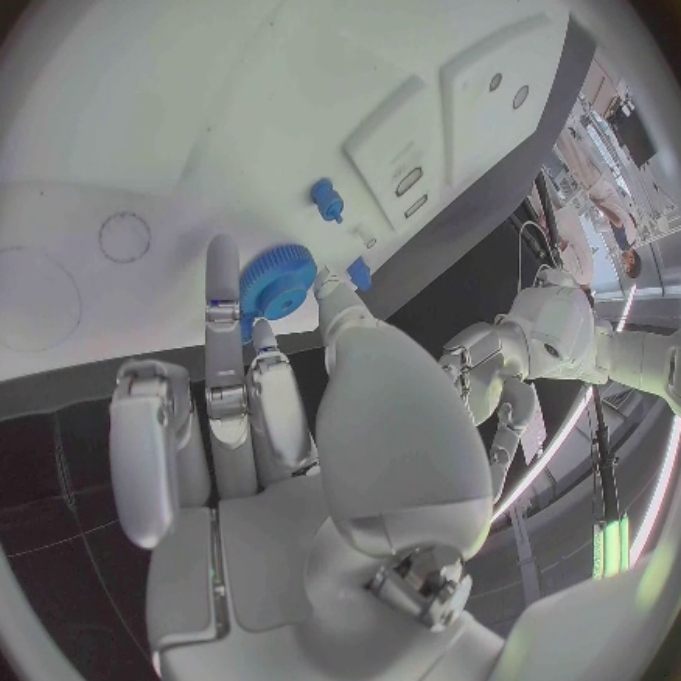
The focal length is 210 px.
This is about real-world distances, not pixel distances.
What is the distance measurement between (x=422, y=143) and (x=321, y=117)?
0.075 meters

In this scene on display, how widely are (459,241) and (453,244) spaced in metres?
0.026

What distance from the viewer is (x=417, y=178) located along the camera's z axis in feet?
0.450

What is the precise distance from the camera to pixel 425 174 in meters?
0.139

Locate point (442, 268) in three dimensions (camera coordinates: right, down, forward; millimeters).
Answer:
(283, -161, 536)

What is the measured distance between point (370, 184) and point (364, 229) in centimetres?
4.6

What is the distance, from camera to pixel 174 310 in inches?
4.35

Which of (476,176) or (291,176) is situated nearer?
(291,176)

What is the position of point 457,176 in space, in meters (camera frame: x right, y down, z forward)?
(0.113, -0.125, 0.161)

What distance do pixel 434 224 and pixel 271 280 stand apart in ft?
0.752

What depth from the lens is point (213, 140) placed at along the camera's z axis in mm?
56

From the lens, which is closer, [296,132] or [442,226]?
[296,132]

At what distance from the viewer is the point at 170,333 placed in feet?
0.404

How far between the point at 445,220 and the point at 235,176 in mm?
274

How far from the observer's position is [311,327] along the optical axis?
308 mm

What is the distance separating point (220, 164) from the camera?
0.216 feet

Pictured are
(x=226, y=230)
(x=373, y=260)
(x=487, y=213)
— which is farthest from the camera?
(x=487, y=213)

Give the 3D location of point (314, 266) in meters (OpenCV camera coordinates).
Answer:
(-0.019, -0.045, 0.154)

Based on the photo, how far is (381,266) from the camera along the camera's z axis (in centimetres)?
27.5

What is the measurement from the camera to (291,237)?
0.132 m

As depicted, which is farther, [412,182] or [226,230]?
[412,182]

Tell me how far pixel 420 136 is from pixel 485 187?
0.214 meters

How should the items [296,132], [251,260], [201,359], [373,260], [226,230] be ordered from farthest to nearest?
1. [373,260]
2. [201,359]
3. [251,260]
4. [226,230]
5. [296,132]
